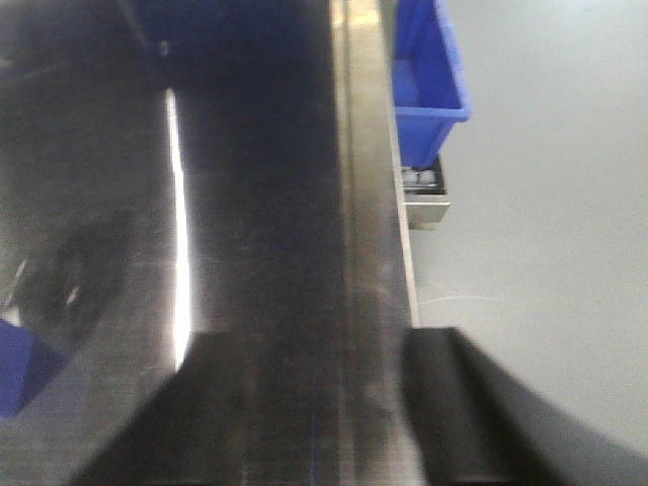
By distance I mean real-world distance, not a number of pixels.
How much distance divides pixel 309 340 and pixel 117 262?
120 millimetres

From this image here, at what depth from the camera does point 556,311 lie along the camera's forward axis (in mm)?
963

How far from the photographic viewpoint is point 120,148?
32.8cm

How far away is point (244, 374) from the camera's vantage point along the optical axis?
0.099 meters

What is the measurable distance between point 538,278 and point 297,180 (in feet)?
2.725

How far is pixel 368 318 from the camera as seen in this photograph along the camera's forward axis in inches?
10.24

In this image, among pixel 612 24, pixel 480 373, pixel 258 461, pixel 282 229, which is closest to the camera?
pixel 480 373

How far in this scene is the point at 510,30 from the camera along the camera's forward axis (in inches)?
57.56

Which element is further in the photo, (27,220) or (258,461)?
(27,220)

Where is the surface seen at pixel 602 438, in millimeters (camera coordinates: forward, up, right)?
(72, -31, 40)

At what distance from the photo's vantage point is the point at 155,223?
0.974ft

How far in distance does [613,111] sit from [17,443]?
1.431 metres

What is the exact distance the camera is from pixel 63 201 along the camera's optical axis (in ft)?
1.013

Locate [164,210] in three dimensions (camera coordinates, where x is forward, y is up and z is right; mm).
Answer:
(301, 9, -96)

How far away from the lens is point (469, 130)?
1.235 m

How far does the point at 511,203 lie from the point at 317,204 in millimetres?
911

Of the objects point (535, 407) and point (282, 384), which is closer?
point (535, 407)

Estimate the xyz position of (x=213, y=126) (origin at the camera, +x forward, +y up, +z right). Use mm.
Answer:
(335, 66, -74)

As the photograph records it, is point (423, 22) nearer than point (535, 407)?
No

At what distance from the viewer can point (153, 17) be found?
0.402 meters

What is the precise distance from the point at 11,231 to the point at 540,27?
1545 mm

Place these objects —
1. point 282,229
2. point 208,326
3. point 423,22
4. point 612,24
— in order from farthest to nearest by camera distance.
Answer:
point 612,24 → point 423,22 → point 282,229 → point 208,326
